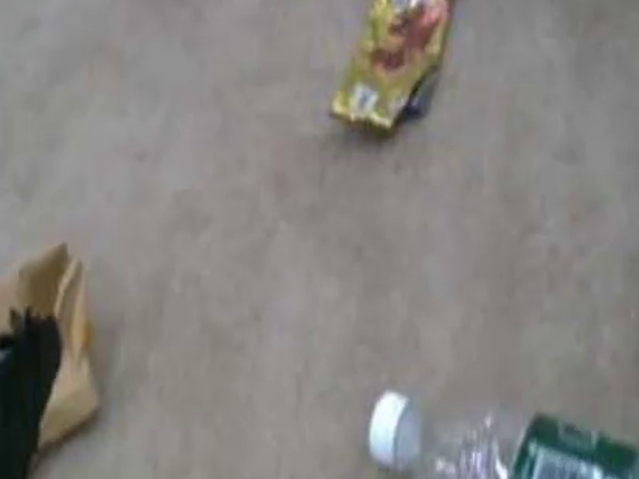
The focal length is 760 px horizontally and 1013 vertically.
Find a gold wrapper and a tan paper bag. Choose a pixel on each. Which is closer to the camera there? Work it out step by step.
Gold wrapper: at (396, 59), depth ~ 65.5 cm
Tan paper bag: at (45, 284), depth ~ 52.2 cm
Compare the depths: 52.2 < 65.5
Closer: tan paper bag
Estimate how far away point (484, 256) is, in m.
0.533
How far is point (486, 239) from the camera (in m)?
0.541
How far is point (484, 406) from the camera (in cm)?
47.0
